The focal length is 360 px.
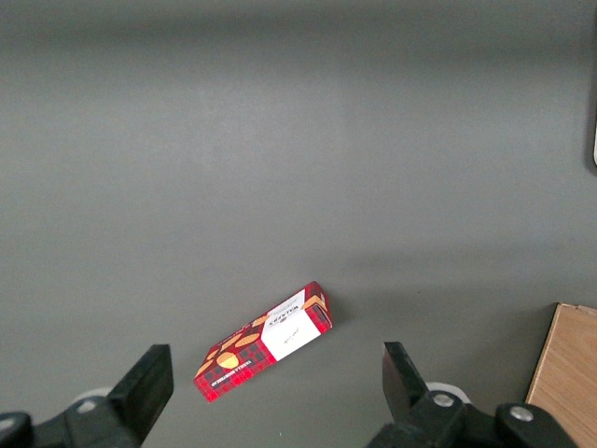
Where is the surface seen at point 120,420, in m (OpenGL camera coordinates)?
(-0.048, -0.051, -0.095)

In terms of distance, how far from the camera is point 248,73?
515 mm

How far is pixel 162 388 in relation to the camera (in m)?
0.133

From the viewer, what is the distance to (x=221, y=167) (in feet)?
1.760

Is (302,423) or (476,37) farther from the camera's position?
(302,423)

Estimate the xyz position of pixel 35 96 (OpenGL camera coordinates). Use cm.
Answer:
(-38.8, 19.4, -52.7)

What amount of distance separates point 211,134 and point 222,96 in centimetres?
5.7

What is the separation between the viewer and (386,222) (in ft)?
1.785

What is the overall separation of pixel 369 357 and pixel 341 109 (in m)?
0.393

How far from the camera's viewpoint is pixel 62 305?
57.6 centimetres

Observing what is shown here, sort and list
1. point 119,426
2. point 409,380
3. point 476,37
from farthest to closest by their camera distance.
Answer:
1. point 476,37
2. point 409,380
3. point 119,426

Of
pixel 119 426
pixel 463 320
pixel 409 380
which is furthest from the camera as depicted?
pixel 463 320

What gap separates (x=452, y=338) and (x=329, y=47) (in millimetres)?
477

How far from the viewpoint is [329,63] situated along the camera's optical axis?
509mm

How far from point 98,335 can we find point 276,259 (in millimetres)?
318

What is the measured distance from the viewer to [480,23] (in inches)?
19.53

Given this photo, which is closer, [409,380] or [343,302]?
[409,380]

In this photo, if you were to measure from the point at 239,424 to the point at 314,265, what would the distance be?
0.300 meters

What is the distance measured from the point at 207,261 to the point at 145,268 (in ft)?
0.327

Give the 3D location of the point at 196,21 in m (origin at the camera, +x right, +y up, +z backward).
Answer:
(-0.147, 0.292, -0.504)

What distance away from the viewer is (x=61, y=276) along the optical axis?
56.9 cm

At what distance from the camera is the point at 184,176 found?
540 mm

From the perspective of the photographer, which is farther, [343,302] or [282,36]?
[343,302]
